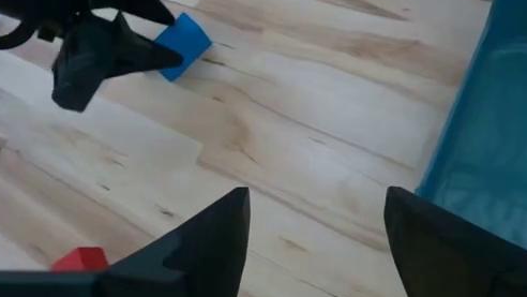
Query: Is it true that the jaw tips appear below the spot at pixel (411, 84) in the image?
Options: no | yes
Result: yes
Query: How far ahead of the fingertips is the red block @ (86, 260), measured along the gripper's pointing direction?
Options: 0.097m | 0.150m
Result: 0.150m
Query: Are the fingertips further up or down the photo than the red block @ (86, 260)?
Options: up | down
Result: up
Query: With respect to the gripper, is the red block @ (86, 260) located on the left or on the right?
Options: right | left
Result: left
